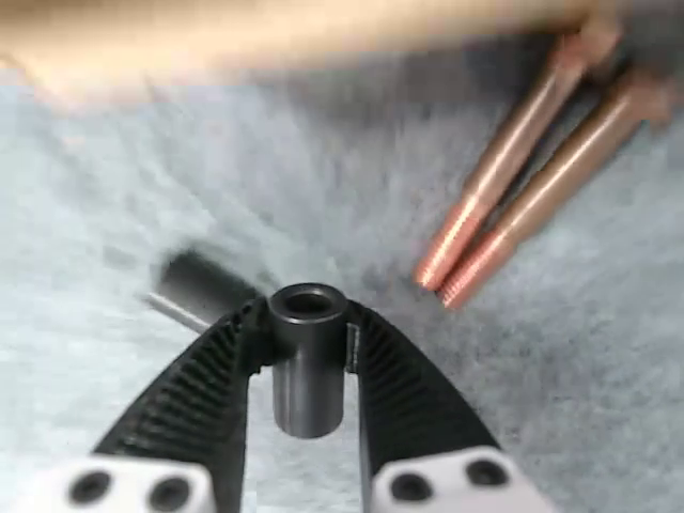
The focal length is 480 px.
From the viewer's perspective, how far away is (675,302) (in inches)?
5.57

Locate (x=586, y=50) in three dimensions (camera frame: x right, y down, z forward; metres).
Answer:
(0.059, -0.047, 0.115)

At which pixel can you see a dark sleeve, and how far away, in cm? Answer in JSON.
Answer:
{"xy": [307, 389], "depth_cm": 12.2}

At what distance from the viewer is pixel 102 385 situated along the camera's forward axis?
18.4 cm

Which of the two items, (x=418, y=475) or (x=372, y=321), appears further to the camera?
(x=372, y=321)

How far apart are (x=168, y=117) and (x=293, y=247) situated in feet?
0.17

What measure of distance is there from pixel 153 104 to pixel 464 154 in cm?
8.8

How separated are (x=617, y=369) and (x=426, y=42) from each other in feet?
0.38

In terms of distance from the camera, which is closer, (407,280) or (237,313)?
(237,313)

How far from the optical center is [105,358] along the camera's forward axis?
0.18m

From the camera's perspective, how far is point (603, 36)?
0.369 ft

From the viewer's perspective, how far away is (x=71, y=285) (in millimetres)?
164

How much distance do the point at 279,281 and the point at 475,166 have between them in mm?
69

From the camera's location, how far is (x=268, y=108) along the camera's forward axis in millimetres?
134

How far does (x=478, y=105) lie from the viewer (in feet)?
0.42

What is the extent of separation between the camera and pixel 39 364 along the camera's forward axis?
0.18 meters

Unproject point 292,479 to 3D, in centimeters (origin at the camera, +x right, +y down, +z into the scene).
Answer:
(-1.7, 8.9, 18.9)

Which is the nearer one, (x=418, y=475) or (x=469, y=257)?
(x=418, y=475)

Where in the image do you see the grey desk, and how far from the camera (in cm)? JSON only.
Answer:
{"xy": [599, 353], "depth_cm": 15.2}
